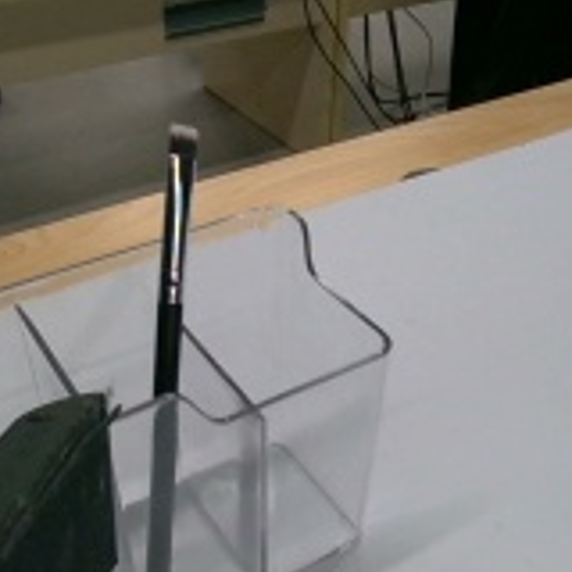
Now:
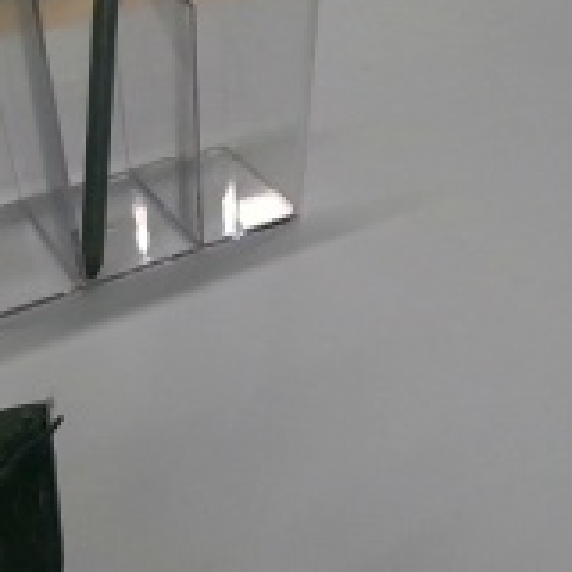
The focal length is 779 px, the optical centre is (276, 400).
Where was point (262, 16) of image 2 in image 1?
[331, 406]
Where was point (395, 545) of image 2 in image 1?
out of view
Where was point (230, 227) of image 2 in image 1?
[292, 564]
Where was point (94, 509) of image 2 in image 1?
out of view
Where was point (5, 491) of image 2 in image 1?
on the gripper
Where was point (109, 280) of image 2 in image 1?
out of view
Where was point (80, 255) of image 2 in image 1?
out of view
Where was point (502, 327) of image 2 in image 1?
out of view
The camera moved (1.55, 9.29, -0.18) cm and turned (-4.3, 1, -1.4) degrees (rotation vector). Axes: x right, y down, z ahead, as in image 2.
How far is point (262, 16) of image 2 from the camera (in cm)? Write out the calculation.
In image 1: (331, 406)
Lens distortion: small
With the camera's turn undone = (331, 406) rotated by (4.3, -1, 1.4) degrees = (318, 349)
Parallax in y = 349 − 16 = 333 px
Pixels from centre = 349 − 400 = -51 px
Depth = (focal length × move down − pixels from centre × move ahead) ÷ parallax = (779 × 9.29 − (-51) × (-0.18)) ÷ 333 = (7236.91 − 9.18) ÷ 333 = 7227.73 ÷ 333 = 21.7 cm
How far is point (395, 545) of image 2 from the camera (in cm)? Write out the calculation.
In image 1: out of view, so can't triangulate
Estimated depth ≈ 18.7 cm
